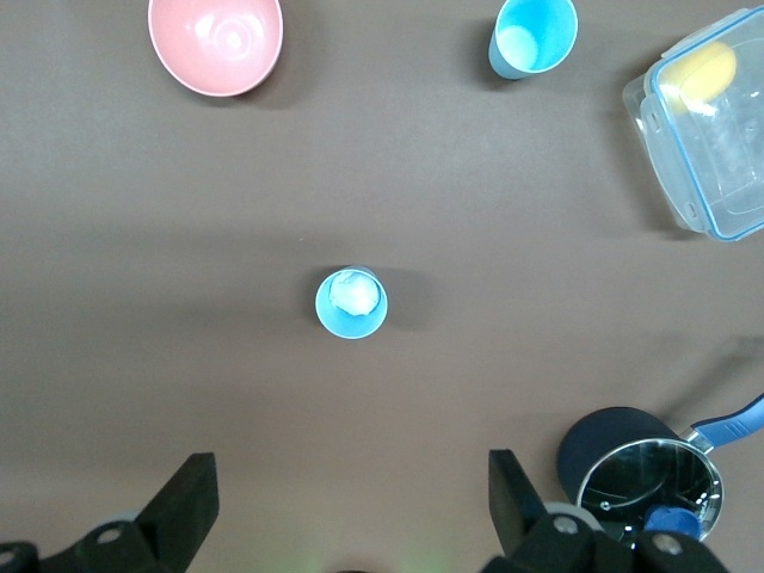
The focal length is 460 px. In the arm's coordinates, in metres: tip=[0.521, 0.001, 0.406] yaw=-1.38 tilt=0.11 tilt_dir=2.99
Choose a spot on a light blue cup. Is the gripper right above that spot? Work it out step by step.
Light blue cup: at (351, 297)
Where the gripper would land: (384, 264)
Error right in the picture ≈ -0.039 m
Error up in the picture ≈ -0.036 m
Picture right, in the arm's axes = (cos(yaw), sin(yaw)) = (cos(-1.38), sin(-1.38)) = (0.190, -0.982)
Picture up, in the arm's axes = (-sin(yaw), cos(yaw)) = (0.982, 0.190)
Move = error right × picture right + error up × picture up = -0.039 × (0.190, -0.982) + (-0.036) × (0.982, 0.190) = (-0.043, 0.031) m
Goal = tip + move = (0.521, 0.001) + (-0.043, 0.031) = (0.478, 0.032) m
Length of the move = √((-0.043)² + 0.031²) = 0.053 m
Lined up (within 0.02 m)? 0.053 ≥ 0.02, so no
